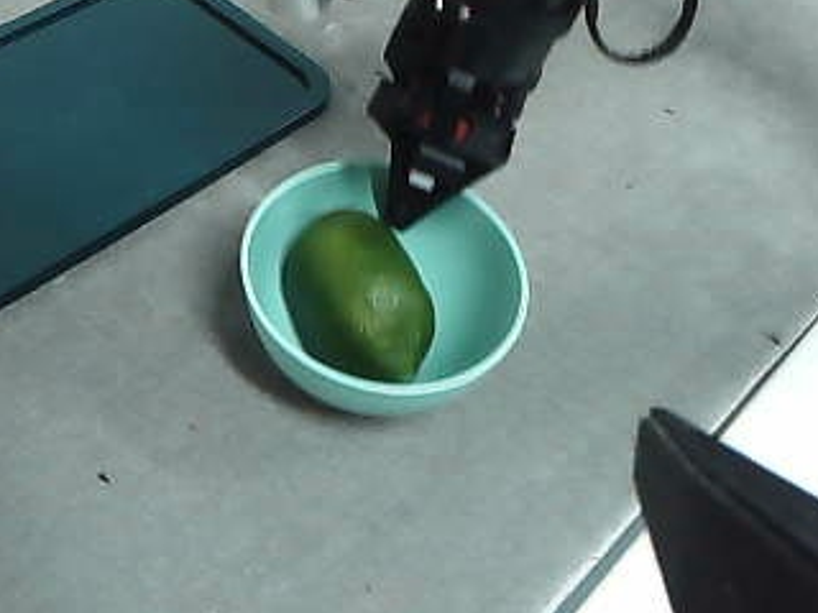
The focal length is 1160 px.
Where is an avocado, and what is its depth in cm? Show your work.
Location: (354, 289)
Edges: (319, 220), (394, 382)
Span in the image = sqrt((394 - 319)**2 + (382 - 220)**2) = 179 px
Actual span ~ 7.9 cm
Depth = focal length * actual span / span in the image = 1160 * 7.9 / 179 = 51.2 cm
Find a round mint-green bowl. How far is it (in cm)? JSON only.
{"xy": [461, 246], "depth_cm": 51.9}
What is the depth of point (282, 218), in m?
0.525
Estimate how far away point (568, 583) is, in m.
0.456
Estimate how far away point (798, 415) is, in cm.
52.1
